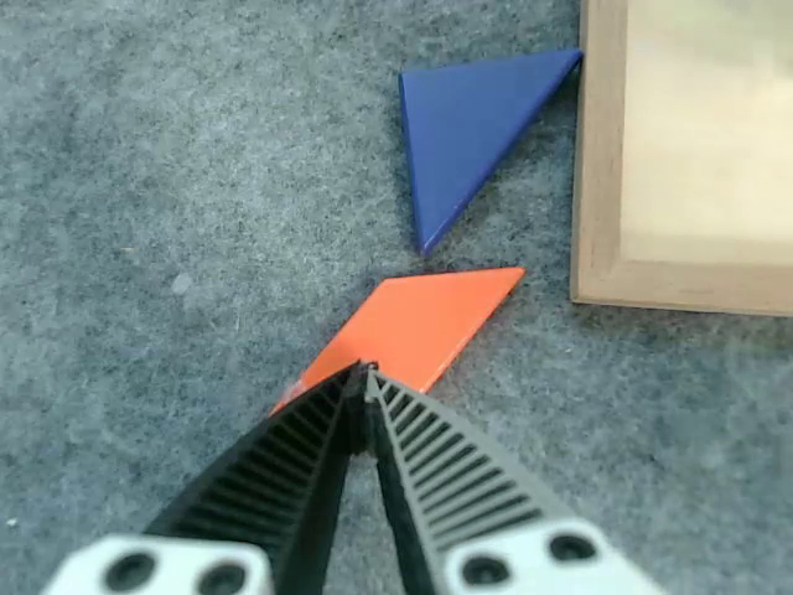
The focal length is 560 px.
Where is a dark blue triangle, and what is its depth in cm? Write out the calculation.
Position in the image: (466, 112)
Opposite edges: (401, 74), (503, 154)
Size in the image = √((503 - 401)² + (154 - 74)²) = 130 px
Physical size ≈ 3.3 cm
Depth = focal length · physical size / size in the image = 560 · 3.3 / 130 = 14.2 cm
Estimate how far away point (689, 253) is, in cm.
13.4
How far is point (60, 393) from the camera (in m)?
0.147
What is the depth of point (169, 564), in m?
0.070
